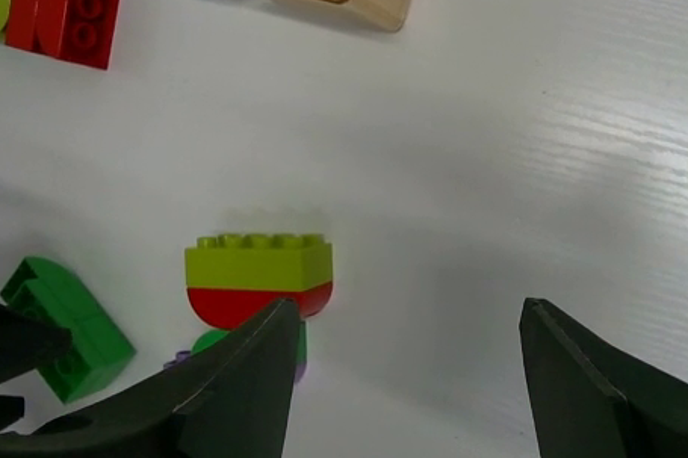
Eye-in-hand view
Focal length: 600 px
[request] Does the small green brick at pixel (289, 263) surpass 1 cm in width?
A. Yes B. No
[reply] A.
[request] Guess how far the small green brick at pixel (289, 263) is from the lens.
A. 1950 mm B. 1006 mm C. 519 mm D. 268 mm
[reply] D.
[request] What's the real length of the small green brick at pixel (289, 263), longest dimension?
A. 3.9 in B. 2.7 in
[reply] B.
